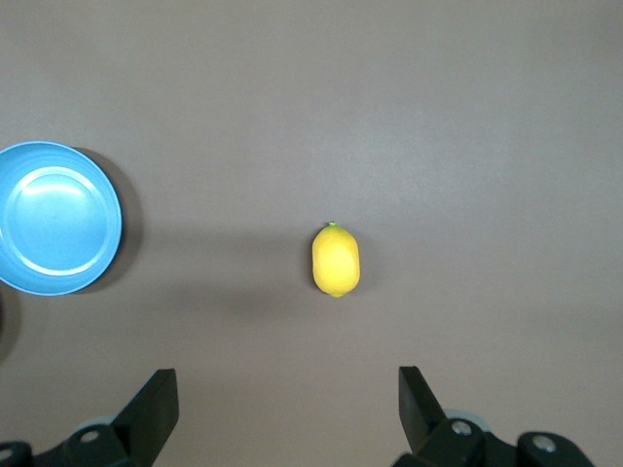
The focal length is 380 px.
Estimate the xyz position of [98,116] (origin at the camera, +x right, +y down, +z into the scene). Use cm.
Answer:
(-28.1, -15.5, 48.8)

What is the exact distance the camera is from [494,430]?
51.9 cm

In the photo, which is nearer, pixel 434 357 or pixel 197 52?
pixel 197 52

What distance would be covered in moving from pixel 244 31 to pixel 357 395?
504mm

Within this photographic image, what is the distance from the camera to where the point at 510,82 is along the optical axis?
0.476 metres

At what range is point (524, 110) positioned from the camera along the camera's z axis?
0.479m

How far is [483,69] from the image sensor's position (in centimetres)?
47.5

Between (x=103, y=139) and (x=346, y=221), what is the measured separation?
1.102 feet

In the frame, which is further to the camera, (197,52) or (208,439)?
(208,439)

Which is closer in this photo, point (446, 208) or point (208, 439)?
point (446, 208)

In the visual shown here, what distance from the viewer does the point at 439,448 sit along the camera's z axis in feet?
0.312

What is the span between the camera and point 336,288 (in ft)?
1.493

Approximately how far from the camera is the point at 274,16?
474mm

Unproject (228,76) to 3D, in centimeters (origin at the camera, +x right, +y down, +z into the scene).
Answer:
(-11.0, -20.4, 48.1)

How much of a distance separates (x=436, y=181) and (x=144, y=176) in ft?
1.256

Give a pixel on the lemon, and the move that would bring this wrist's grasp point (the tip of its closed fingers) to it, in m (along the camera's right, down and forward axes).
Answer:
(335, 260), offset (0.036, -0.030, 0.278)

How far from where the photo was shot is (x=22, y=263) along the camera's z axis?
0.494m

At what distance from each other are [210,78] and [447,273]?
40.1 centimetres
